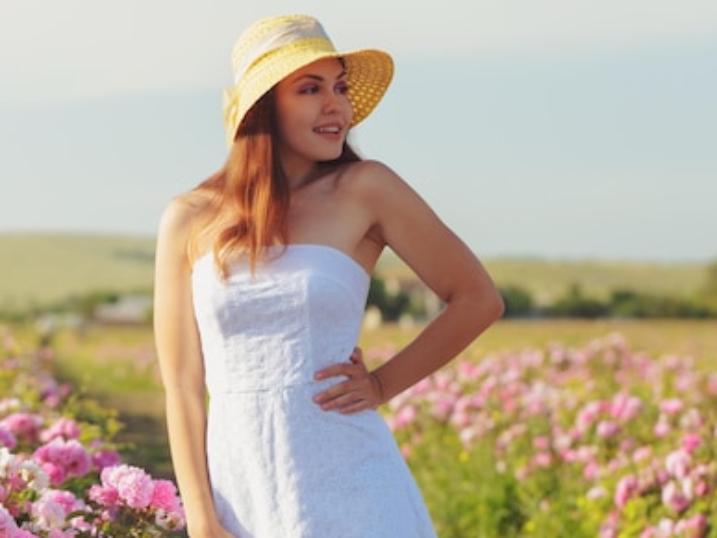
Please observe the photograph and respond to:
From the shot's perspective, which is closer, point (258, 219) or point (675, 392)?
point (258, 219)

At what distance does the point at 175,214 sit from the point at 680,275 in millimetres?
61697

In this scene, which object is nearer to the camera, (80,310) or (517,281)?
(80,310)

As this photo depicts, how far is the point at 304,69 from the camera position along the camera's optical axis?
348 cm

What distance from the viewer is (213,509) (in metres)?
3.37

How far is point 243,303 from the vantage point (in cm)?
334

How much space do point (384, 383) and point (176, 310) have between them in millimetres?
513

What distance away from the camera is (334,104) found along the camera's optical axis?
348 cm

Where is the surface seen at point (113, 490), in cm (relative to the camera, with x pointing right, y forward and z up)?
(-66, 402, -60)

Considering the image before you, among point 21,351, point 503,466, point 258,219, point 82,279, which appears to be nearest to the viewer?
point 258,219

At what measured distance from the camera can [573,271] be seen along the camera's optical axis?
64540 mm

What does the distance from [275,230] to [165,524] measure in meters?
1.04

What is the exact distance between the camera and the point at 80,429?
6.06 meters

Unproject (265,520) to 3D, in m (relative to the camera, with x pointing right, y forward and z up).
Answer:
(-0.21, 3.35, -0.56)

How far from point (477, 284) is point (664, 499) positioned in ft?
10.9

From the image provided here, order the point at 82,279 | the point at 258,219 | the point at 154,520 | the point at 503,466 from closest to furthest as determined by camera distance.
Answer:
the point at 258,219 < the point at 154,520 < the point at 503,466 < the point at 82,279

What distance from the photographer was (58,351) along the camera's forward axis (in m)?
23.6

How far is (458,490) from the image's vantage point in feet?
28.4

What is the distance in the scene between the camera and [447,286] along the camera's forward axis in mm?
3601

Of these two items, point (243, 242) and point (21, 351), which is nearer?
point (243, 242)

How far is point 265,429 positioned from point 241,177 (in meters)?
0.59

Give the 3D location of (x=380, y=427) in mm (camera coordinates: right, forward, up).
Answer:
(50, 3425, -362)

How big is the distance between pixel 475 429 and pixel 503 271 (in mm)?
51274
